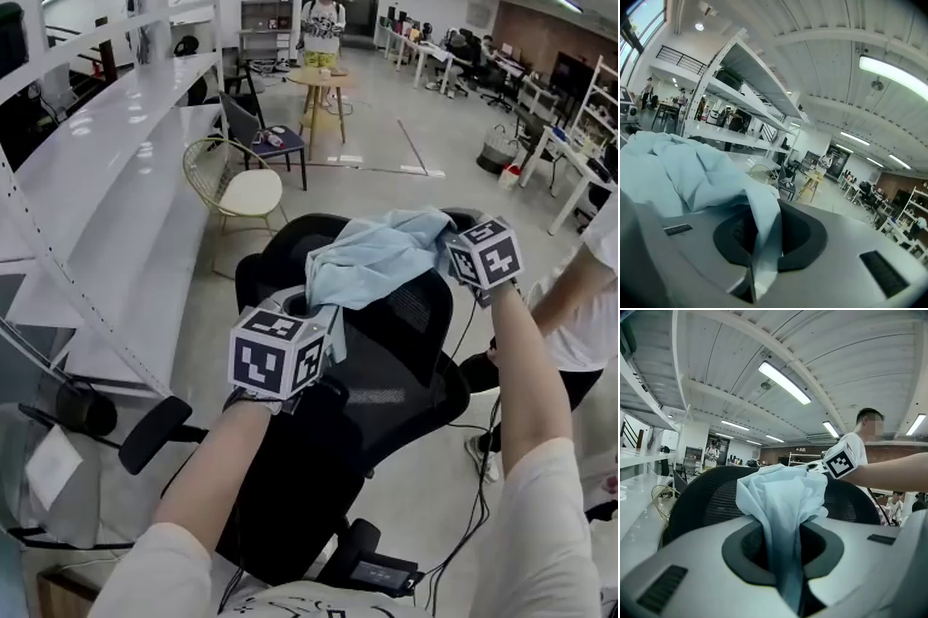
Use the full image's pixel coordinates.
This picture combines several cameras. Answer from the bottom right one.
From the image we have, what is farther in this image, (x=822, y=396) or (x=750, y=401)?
(x=750, y=401)

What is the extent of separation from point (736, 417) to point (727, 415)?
44.7 centimetres

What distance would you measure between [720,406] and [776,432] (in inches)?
114.36

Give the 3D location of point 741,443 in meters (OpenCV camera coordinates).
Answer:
(-2.087, -1.330, 5.993)

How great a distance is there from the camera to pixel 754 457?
6.537 meters

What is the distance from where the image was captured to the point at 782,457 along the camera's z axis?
5.262m

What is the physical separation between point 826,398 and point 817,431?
95.17 inches

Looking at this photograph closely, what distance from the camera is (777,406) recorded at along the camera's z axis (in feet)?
8.961

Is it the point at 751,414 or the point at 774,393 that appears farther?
the point at 751,414

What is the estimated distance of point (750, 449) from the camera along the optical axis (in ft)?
20.572

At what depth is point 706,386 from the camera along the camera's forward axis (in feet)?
5.969

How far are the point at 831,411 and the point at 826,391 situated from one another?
2.021 ft

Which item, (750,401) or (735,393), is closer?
(735,393)

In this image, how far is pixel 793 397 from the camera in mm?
2139

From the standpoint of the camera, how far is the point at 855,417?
216.9 centimetres

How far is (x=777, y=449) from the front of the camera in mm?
5563

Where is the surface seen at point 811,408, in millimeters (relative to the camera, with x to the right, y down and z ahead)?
(1094, -1623, 2425)
